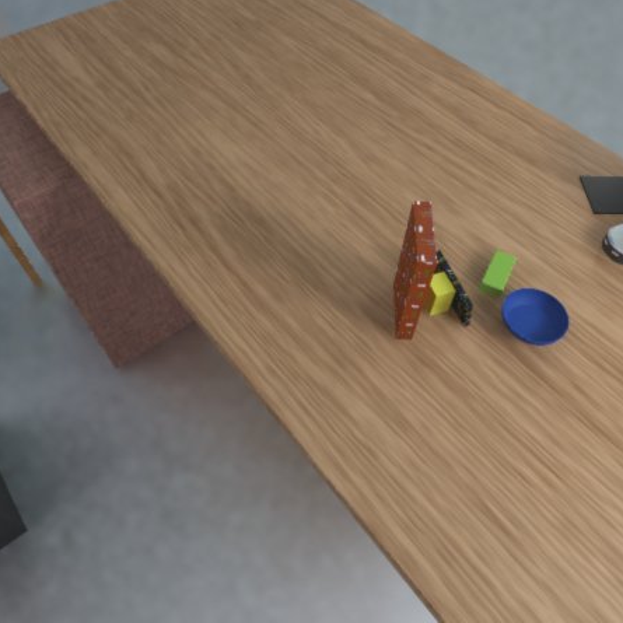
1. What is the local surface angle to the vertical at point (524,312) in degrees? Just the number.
89
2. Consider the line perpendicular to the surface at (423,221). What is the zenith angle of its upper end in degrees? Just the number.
0
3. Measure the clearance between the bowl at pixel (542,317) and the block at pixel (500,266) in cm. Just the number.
1.6
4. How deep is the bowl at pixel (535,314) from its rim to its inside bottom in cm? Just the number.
2.9
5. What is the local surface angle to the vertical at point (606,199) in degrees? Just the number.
90
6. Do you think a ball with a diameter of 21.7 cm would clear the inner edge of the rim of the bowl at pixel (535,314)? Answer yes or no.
no
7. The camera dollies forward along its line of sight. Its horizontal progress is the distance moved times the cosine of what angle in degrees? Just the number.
57
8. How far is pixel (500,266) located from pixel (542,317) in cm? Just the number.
11.6
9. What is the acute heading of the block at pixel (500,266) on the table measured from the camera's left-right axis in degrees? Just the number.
61
